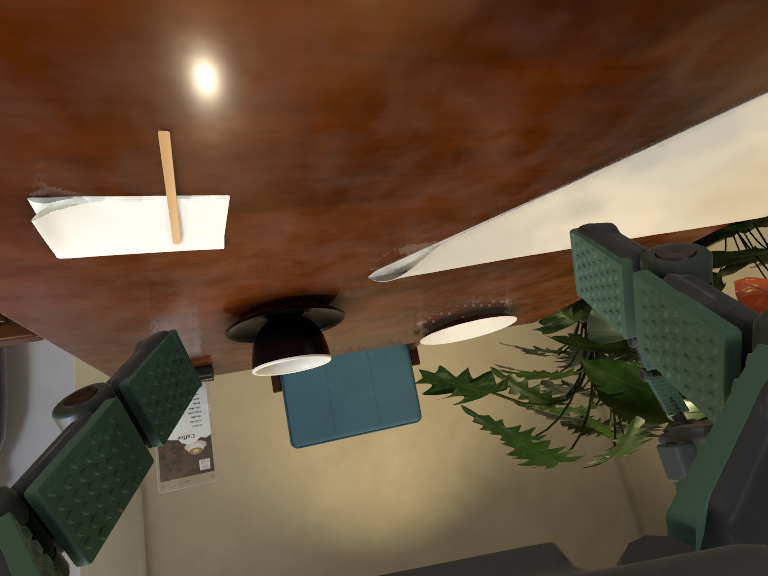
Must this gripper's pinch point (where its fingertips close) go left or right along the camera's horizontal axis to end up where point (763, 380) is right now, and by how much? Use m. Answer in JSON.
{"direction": "right", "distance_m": 0.065}

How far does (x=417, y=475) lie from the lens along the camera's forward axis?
378.3cm

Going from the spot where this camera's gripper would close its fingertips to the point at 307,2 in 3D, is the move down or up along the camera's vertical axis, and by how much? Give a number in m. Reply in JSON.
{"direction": "up", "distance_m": 0.131}

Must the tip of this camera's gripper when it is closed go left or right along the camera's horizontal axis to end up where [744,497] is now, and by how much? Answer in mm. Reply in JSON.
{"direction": "right", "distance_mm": 51}

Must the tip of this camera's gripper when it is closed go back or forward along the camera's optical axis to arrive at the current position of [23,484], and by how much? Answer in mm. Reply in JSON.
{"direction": "back", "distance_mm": 60}

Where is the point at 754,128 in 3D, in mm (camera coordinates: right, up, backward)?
(317, 136, -415)

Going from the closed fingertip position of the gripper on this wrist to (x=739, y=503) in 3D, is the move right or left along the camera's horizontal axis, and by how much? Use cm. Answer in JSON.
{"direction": "right", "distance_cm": 5.0}

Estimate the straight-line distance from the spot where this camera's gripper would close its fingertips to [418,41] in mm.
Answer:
152

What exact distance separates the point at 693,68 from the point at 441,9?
0.195 metres

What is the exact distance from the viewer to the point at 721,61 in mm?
314

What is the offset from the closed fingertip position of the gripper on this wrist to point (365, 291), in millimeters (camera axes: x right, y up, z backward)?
(-21, 4, -465)

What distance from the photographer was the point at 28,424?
8.612 feet

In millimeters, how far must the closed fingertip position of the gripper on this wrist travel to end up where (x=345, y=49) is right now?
143

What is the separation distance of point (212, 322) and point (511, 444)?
92.4 centimetres

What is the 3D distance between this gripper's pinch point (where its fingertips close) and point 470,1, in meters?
0.159

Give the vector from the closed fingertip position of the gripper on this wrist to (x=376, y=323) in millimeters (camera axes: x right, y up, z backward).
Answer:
(-10, -53, -659)

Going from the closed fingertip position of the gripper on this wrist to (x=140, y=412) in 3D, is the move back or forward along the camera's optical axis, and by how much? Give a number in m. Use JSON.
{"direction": "back", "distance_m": 0.026}

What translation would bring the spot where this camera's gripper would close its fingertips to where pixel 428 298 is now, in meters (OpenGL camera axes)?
(0.071, -0.008, -0.570)

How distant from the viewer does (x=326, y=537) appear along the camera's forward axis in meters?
3.487

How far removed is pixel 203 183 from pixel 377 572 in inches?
150.07
